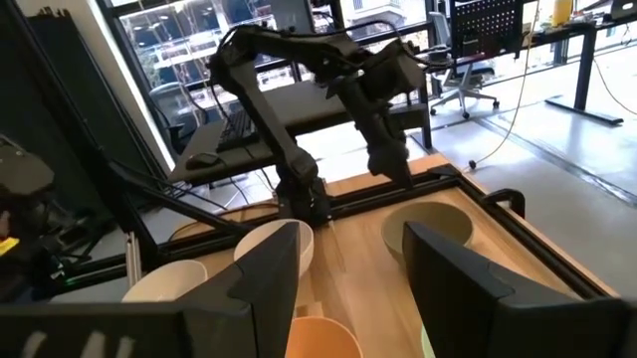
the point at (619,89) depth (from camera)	3.05 m.
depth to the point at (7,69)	2.13 m.
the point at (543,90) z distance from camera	3.40 m.
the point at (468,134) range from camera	3.06 m.
